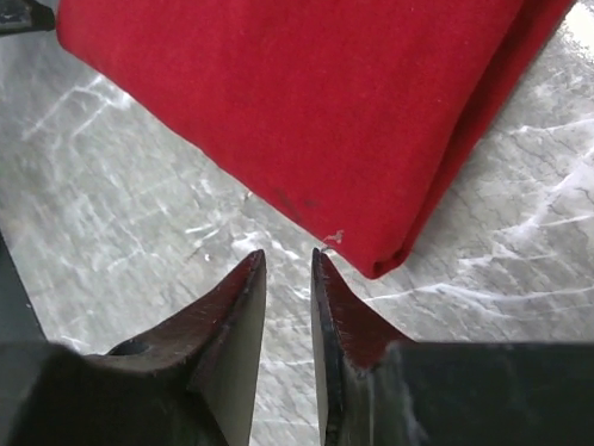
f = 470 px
Of the spot at (69, 270) and the spot at (419, 111), the one in front from the camera's view is the spot at (419, 111).
The distance between the camera and the spot at (231, 78) comes out to 8.0 inches.
The vector from the spot at (419, 111) to the spot at (513, 13) has a length of 1.6 inches.
